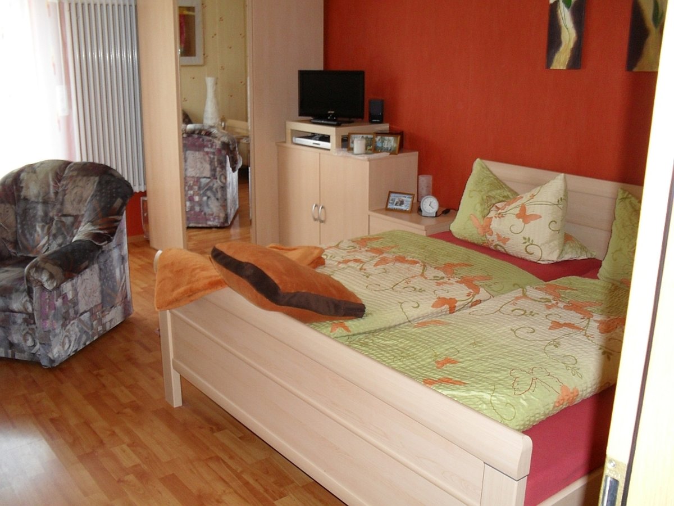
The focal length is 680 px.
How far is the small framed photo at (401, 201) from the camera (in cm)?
428.9
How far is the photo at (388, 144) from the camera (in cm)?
441.3
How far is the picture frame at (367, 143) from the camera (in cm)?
449.3
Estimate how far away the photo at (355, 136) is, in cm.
449.3
